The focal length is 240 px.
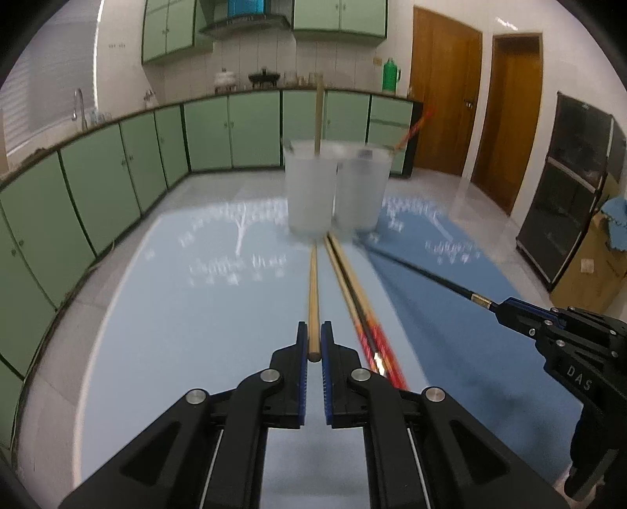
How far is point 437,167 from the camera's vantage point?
7.993 feet

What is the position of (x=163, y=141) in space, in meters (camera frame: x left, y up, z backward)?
(1.220, 1.015, -1.478)

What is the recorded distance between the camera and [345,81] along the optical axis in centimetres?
188.3

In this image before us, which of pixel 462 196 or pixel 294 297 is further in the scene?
pixel 462 196

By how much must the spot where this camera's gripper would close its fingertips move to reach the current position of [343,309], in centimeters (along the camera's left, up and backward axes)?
(-3.2, -1.2, -12.1)

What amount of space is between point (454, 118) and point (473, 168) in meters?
0.644

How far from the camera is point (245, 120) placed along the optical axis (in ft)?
5.677

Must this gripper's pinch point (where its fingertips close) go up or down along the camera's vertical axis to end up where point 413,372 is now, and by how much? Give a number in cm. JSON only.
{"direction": "down", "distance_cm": 6.4}

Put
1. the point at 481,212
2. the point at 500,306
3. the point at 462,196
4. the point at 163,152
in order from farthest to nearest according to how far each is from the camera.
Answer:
the point at 462,196 → the point at 481,212 → the point at 163,152 → the point at 500,306

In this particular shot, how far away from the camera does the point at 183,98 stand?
6.255ft

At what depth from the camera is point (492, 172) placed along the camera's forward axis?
2.034m

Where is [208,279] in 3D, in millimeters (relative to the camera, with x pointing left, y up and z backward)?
(130, -16, -278)

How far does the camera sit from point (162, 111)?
1.344 m

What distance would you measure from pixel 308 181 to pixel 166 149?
6.331ft

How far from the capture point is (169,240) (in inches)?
13.26

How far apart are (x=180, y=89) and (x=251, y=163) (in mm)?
1412

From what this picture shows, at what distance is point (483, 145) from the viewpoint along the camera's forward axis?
202.9cm

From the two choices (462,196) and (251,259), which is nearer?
(251,259)

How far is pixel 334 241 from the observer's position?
33.7 cm

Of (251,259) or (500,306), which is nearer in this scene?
(500,306)

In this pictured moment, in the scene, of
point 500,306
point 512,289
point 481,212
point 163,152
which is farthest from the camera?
point 481,212

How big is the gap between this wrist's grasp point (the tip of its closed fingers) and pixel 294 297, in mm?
134

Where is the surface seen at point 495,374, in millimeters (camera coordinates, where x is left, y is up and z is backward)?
(-193, -115, -182)

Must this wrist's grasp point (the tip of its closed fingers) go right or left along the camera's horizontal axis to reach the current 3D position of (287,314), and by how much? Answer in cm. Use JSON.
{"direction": "left", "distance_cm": 2.7}

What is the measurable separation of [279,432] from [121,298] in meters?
0.259

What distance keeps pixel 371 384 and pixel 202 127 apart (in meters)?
2.348

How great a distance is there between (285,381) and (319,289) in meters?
0.198
